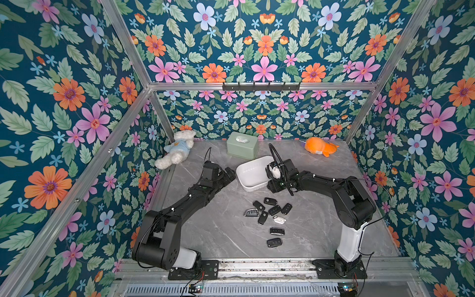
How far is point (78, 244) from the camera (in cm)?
59.5
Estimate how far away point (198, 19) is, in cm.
73.0
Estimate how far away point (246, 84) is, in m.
0.95
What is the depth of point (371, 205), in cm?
53.0
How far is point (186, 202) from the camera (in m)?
0.56
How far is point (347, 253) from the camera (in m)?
0.62
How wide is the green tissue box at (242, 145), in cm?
19.6
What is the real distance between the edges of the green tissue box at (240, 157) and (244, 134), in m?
0.15
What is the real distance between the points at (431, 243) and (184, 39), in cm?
129.7
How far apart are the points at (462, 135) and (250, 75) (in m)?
0.84
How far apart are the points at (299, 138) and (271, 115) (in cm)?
27.8
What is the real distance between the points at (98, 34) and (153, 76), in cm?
26.4
